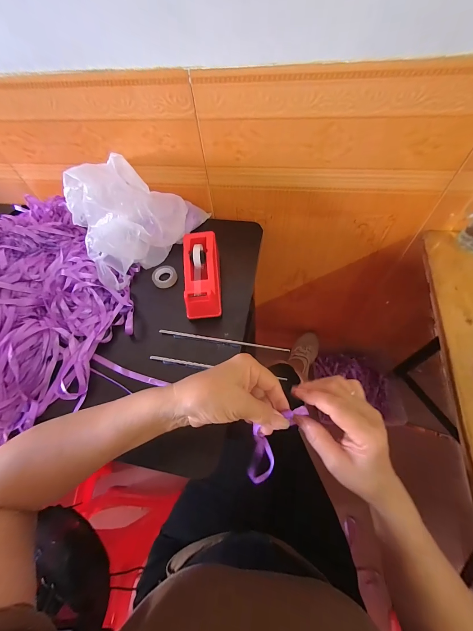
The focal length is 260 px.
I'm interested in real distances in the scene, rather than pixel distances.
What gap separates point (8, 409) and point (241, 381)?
1.294ft

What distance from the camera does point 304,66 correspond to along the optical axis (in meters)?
0.37

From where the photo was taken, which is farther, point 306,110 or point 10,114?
point 10,114

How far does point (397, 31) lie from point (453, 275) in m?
0.90

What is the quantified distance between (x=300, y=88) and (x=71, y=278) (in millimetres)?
480

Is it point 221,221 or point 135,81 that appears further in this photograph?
point 221,221

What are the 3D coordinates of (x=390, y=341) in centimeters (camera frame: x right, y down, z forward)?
(57.0, 9.6, 96.2)

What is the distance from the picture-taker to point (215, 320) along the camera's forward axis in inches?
18.64

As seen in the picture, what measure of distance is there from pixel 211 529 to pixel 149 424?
13.28 inches

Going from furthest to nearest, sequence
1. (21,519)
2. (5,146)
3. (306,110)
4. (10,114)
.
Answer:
(5,146)
(10,114)
(306,110)
(21,519)

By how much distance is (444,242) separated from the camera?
54.3cm

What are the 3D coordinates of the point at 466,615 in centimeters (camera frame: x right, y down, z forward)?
(22.5, 29.3, 25.4)

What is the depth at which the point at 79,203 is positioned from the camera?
40.3 cm

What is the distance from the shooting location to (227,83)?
39.4cm

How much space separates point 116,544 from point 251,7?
149.9 cm

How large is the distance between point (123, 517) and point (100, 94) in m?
1.25

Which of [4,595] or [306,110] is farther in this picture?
[306,110]

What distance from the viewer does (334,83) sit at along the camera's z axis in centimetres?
37.4

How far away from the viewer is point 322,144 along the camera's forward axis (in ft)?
1.47

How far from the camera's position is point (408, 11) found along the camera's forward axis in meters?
0.78

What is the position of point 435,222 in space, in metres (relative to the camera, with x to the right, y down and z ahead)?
(0.432, -0.201, 0.562)

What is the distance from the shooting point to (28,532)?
24.2 cm

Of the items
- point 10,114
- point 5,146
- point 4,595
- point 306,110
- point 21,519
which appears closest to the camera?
point 4,595
